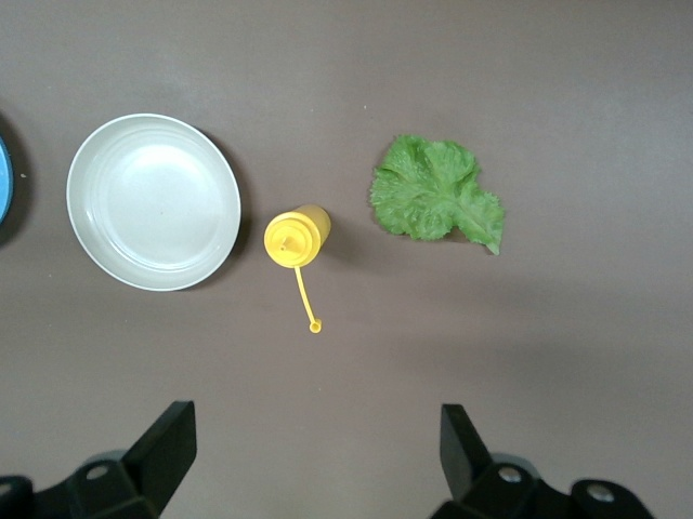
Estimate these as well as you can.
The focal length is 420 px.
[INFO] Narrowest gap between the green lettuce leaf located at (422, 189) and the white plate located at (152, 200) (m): 0.147 meters
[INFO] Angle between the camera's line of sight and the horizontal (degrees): 79 deg
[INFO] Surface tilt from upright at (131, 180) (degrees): 87 deg
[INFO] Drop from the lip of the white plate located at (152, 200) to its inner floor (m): 0.021 meters
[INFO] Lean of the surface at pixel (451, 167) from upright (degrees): 72 deg
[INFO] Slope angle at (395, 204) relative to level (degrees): 10 deg
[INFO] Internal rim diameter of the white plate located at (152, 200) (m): 0.187 meters
